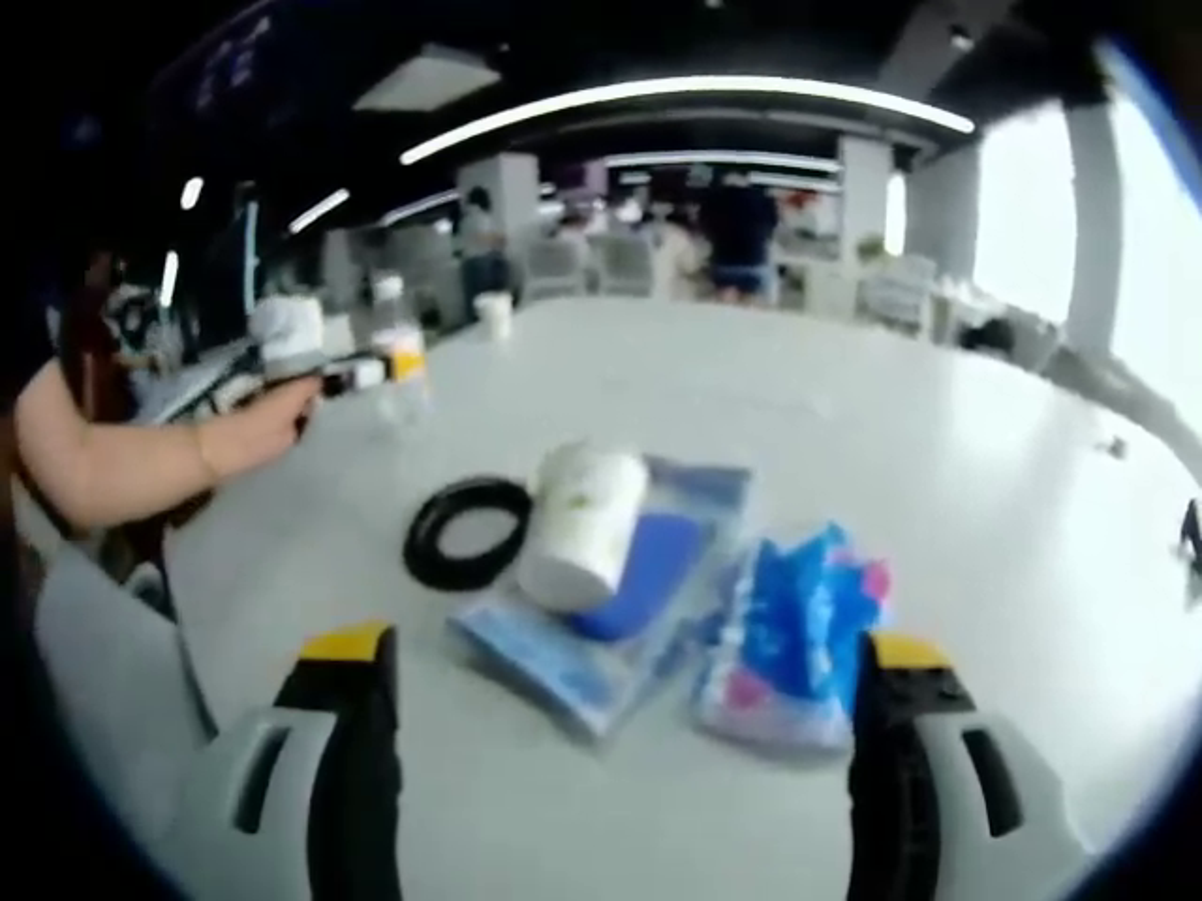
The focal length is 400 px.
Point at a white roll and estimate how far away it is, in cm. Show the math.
Position in the image: (590, 492)
Endpoints: (562, 610), (600, 450)
Apparent span = √((600 − 562)² + (610 − 450)²) = 164 px
Actual span ≈ 9.4 cm
Depth = focal length × actual span / apparent span = 400 × 9.4 / 164 = 22.9 cm
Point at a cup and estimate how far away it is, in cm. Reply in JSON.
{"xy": [494, 308], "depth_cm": 72.9}
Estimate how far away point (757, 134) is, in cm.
381.6
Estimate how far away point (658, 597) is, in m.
0.227
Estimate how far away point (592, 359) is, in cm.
61.1
